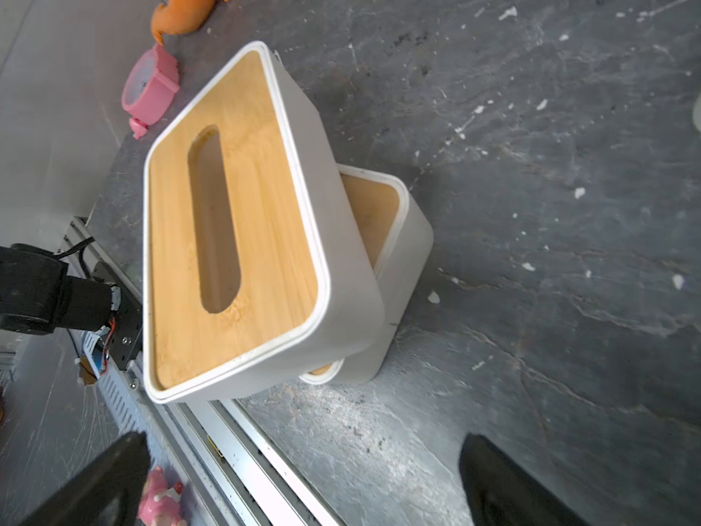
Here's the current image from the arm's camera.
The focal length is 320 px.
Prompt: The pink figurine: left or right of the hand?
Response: left

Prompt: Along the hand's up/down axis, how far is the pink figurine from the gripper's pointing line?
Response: down: 19.7 centimeters

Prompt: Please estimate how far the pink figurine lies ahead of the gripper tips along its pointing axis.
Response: 9.4 centimeters

